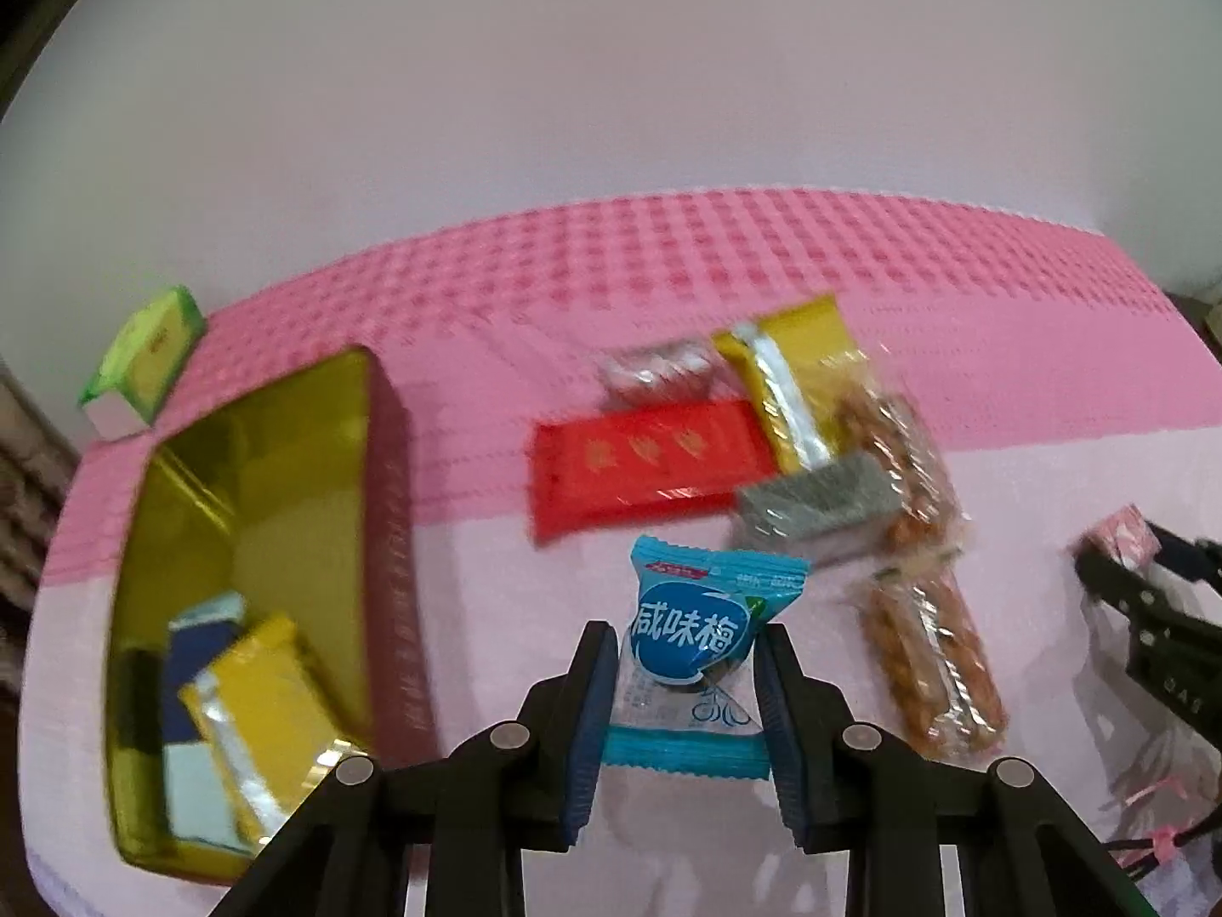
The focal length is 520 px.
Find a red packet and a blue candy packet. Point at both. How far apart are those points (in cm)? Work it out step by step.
Red packet: at (673, 459), depth ≈ 21.7 cm
Blue candy packet: at (682, 697), depth ≈ 10.1 cm
Difference in the image plane ≈ 5.7 cm
Depth difference = 21.7 - 10.1 = 11.6 cm
Total distance = √(difference in the image plane² + depth difference²) = √(5.7² + 11.6²) = 12.9 cm
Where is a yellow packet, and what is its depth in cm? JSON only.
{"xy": [787, 352], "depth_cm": 23.4}
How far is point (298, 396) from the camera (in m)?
0.217
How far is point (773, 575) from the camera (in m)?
0.112
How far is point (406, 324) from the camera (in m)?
0.294
